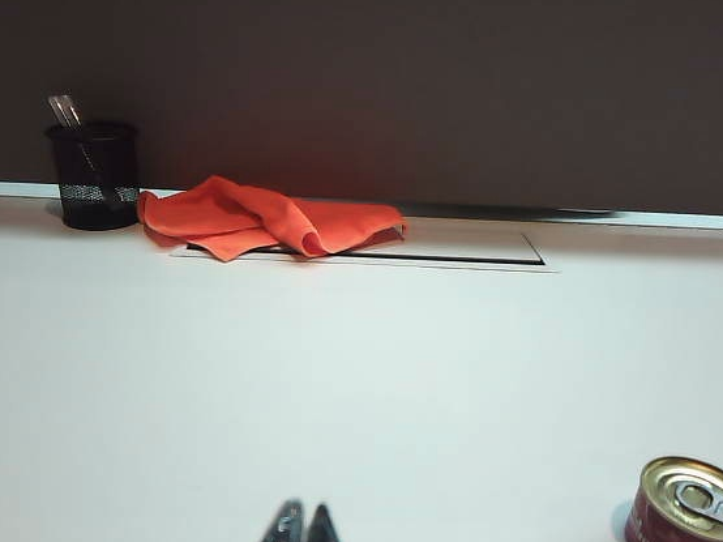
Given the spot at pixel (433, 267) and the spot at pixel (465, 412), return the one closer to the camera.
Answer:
spot at pixel (465, 412)
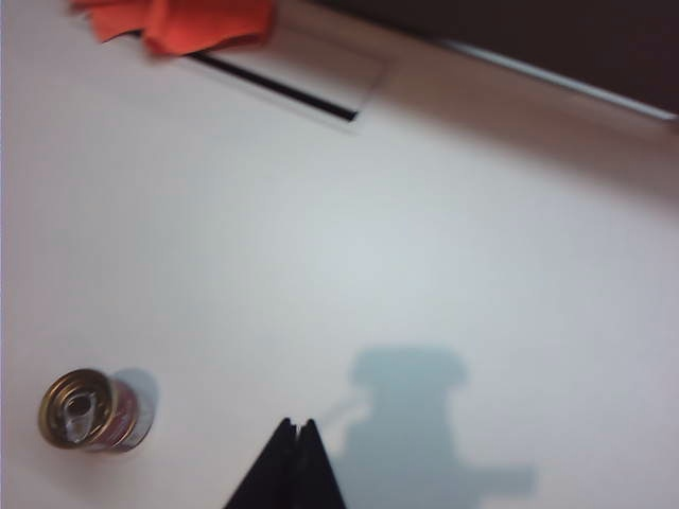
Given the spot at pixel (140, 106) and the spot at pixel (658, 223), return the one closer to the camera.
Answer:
spot at pixel (658, 223)
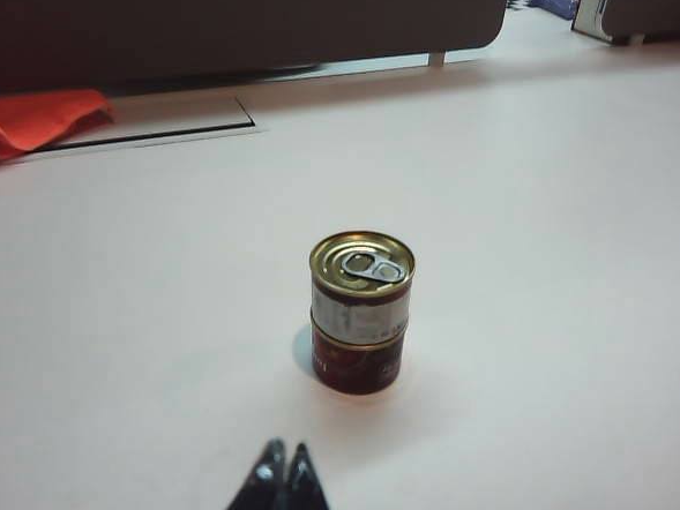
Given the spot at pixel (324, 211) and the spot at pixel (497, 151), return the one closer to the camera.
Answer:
spot at pixel (324, 211)
